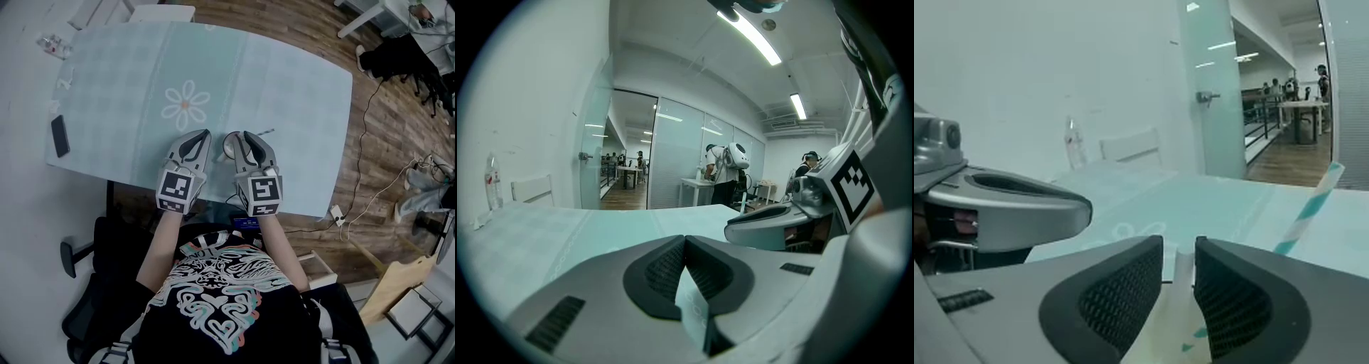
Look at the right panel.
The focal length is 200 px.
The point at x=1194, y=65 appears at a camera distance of 1.10m.
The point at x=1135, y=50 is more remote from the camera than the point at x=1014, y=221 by 0.78m.
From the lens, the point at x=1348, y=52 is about 0.77m away.
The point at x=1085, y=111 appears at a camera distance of 0.82m.
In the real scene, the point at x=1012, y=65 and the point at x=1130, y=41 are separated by 0.58m, point to point.
